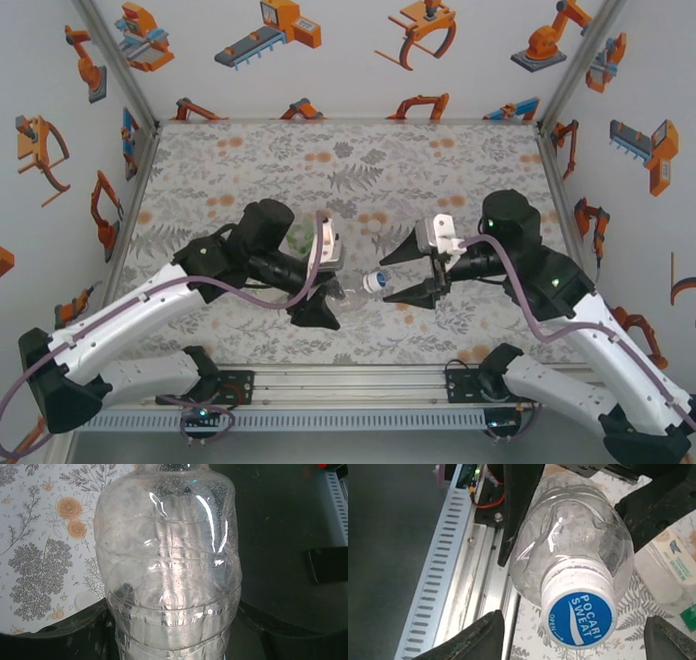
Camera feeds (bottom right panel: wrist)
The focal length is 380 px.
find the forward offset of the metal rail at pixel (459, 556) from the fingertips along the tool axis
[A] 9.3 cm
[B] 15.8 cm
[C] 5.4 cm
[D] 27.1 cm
D
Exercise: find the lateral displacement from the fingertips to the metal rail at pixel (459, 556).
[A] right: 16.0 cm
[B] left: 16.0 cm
B
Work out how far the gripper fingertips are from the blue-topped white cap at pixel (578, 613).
0.7 cm.
